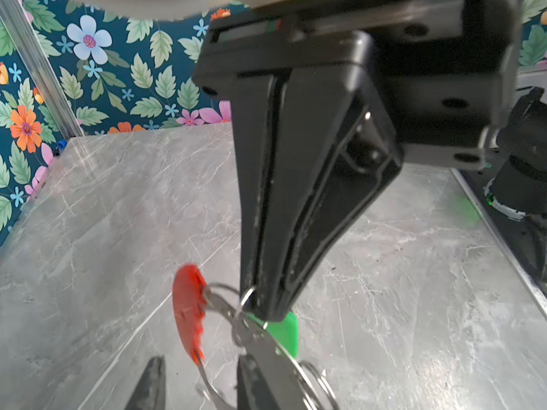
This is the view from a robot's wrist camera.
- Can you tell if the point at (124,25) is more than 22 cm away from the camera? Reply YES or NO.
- YES
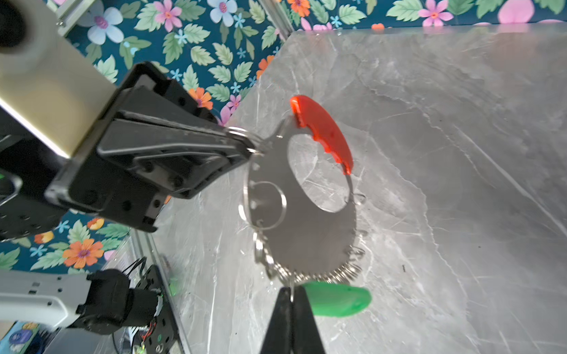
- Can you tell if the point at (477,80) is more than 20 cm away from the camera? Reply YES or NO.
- YES
